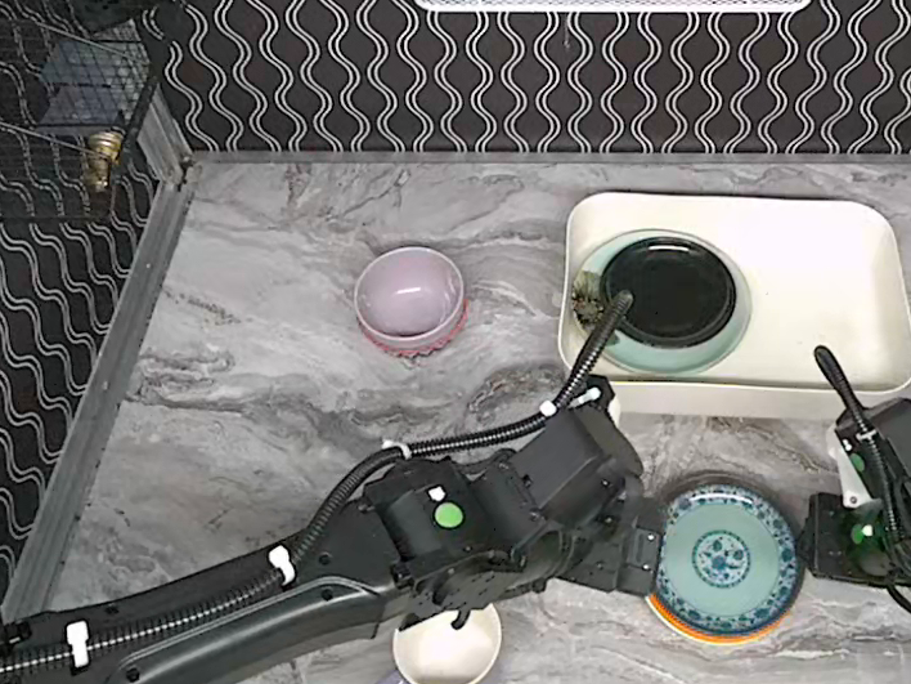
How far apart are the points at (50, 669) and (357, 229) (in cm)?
76.0
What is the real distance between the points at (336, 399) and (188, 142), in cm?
46.5
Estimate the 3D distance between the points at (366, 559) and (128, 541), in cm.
52.7
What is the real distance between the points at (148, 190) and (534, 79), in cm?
52.0
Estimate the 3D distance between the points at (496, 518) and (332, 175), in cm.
72.6
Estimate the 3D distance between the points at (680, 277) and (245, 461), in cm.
49.2
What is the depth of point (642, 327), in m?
1.027
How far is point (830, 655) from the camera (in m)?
0.853
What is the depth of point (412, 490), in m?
0.544
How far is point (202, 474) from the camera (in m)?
0.956
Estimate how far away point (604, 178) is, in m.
1.205
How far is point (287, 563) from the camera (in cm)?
49.1
